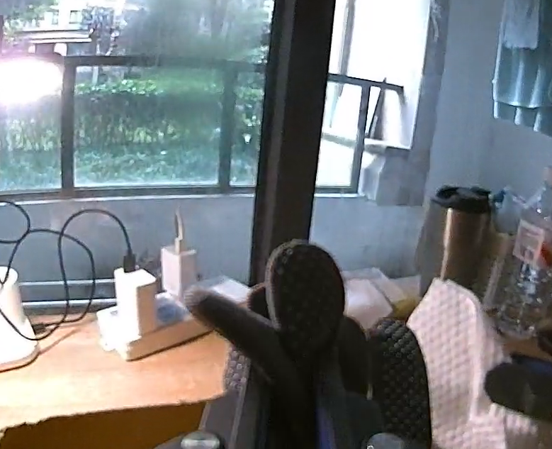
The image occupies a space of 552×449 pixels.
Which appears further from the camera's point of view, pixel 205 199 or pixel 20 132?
pixel 205 199

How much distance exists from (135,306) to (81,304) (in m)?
0.155

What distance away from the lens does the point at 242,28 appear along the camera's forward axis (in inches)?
23.10

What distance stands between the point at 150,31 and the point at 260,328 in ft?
1.800

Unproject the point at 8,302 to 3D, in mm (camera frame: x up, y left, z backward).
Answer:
(-76, 279, -384)

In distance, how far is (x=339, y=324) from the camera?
116 mm

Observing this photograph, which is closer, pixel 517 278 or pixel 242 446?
pixel 242 446

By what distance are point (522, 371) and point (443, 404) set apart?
38 millimetres

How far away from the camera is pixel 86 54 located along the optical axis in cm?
51.0

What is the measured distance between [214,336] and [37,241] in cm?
27.8

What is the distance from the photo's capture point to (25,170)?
511mm

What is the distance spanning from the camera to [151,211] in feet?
2.013

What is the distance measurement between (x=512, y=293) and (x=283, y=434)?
510 mm

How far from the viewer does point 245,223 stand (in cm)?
68.9

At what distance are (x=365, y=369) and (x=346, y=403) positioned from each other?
0.097 feet

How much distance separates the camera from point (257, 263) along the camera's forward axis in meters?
0.686

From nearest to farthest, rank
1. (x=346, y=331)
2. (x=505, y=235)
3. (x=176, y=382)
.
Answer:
(x=346, y=331)
(x=176, y=382)
(x=505, y=235)

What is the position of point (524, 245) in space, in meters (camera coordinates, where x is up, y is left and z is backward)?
(-0.023, -0.309, -0.478)

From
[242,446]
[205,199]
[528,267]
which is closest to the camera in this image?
[242,446]

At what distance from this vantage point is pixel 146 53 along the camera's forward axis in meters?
0.545

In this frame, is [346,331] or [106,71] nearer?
[346,331]

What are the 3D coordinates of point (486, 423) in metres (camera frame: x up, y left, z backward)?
(-0.080, -0.086, -0.149)

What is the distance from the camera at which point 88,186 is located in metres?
0.564
